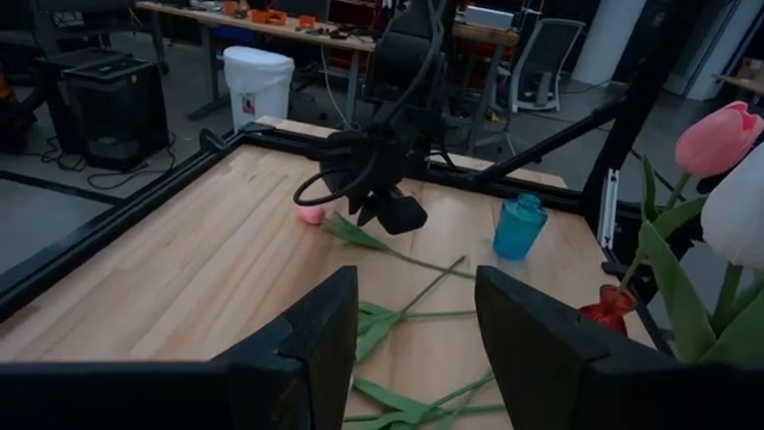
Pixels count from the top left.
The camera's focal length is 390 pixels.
How wide is the blue vase, for grasping purposes? Use centimeters. Round it. Return JSON.
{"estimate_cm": 6}
quick check: the blue vase or the pink tulip at 714,143 closer to cam? Return JSON.
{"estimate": "pink tulip"}
Depth of the green stem at 447,272 from the viewer? Use centimeters. Round it. Return JSON.
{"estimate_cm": 55}
how long the blue vase is? Use centimeters. Round it. Return JSON.
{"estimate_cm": 10}
